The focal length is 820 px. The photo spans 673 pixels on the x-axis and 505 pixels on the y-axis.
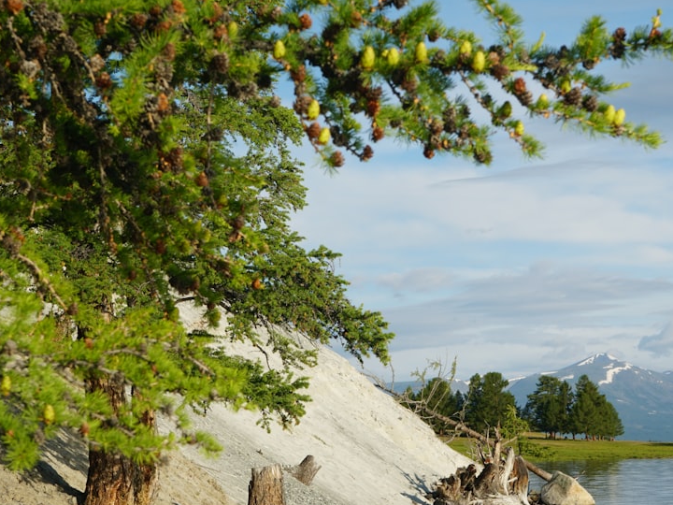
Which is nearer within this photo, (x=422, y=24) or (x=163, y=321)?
(x=422, y=24)

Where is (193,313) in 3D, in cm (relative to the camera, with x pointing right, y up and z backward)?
(-648, -278, -3761)

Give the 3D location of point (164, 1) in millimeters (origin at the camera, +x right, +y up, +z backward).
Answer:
(-1344, 1972, -6607)

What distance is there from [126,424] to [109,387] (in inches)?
269

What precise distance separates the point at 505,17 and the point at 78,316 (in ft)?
15.2

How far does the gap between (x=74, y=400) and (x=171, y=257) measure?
2544mm

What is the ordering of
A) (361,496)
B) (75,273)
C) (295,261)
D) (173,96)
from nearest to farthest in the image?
(173,96), (75,273), (295,261), (361,496)

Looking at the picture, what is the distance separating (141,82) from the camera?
6.21 meters

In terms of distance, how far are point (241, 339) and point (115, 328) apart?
366 inches

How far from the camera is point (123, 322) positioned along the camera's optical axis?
300 inches

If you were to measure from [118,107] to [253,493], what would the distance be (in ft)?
40.9

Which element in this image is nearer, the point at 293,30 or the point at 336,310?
the point at 293,30

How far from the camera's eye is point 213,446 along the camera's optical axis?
23.7 feet

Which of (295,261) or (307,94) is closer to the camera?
(307,94)

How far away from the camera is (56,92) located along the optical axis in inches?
287

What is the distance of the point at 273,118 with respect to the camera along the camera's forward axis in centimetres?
1740

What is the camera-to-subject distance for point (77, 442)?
60.3 feet

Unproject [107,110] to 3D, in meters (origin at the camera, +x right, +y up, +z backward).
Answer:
(-1.94, 1.21, -7.17)

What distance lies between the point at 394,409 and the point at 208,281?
3428 centimetres

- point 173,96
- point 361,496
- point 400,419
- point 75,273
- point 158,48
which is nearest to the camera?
point 158,48

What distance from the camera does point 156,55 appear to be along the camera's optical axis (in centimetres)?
622

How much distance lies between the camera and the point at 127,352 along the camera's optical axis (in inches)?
265

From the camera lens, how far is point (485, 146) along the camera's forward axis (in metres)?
6.65
